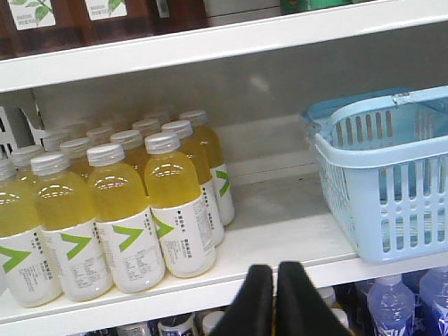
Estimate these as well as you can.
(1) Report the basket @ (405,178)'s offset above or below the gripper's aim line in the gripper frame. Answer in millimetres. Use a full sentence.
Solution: In the tool frame, the vertical correction needed to align with the basket @ (405,178) is 100 millimetres down.
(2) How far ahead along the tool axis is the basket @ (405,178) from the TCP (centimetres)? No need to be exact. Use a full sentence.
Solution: The gripper's remaining advance to be level with the basket @ (405,178) is 34 centimetres.
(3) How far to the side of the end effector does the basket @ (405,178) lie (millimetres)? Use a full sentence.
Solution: With respect to the gripper tips, the lateral displacement of the basket @ (405,178) is 148 millimetres right.
